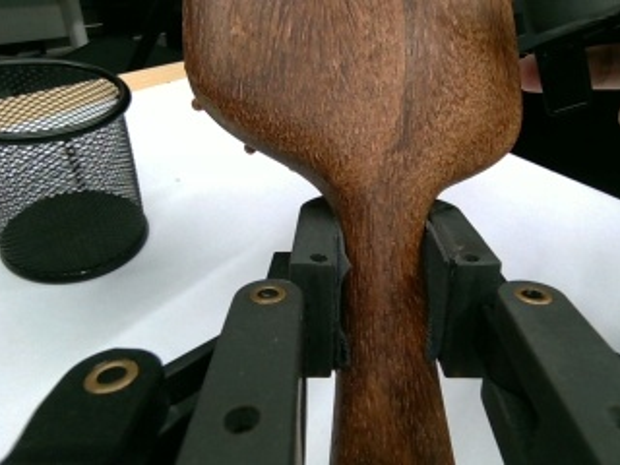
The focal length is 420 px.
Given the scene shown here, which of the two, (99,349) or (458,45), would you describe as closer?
(458,45)

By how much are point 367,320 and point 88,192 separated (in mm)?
198

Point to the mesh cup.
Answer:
[43,175]

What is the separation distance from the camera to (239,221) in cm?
31.6

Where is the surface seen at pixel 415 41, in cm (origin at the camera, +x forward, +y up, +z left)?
(8.4, 3.9, -2.2)

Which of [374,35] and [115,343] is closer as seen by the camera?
[374,35]

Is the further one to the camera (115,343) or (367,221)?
(115,343)

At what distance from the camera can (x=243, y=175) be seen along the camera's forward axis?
36.2 centimetres

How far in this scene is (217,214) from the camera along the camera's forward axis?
0.320 meters

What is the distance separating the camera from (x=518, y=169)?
0.424m

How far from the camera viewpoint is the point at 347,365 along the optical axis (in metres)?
0.079

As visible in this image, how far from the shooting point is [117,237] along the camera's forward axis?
262 mm

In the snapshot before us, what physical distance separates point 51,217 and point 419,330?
0.712ft

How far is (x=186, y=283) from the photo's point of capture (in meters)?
0.267

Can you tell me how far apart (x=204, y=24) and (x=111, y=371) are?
6.9 centimetres

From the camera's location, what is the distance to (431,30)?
0.085 m

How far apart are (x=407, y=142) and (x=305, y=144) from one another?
0.83 inches

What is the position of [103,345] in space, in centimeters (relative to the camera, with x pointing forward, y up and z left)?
(23.0, -6.0, 10.7)
